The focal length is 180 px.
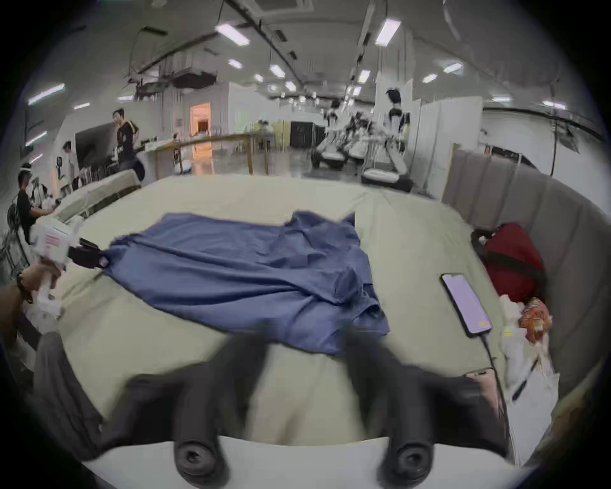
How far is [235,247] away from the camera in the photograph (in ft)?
1.198

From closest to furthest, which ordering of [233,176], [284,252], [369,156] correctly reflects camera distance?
[284,252] < [233,176] < [369,156]

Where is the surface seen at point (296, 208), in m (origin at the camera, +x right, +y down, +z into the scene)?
(-0.030, -0.119, 0.583)

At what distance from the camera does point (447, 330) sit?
0.722ft

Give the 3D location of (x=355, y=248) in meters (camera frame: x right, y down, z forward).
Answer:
(0.105, 0.007, 0.370)

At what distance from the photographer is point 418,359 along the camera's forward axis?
0.187 meters

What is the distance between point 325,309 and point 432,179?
322.8 cm

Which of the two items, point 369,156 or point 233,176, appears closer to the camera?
point 233,176

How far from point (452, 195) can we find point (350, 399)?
3.285ft

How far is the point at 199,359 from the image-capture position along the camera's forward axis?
0.572 feet

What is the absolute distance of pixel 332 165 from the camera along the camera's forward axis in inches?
134.34

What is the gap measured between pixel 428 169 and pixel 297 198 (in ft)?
10.092

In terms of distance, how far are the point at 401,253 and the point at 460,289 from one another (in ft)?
0.549

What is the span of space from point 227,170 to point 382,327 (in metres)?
4.381

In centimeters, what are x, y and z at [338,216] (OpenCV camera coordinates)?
(10.3, -8.8, 55.0)

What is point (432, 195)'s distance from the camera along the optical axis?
95.78 inches

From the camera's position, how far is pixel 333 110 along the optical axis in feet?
9.472

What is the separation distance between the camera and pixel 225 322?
0.217 m

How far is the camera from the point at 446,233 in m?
0.501

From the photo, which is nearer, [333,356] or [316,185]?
[333,356]

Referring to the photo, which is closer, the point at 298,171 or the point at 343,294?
the point at 343,294

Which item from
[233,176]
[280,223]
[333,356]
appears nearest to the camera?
[333,356]

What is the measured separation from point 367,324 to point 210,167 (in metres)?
5.036
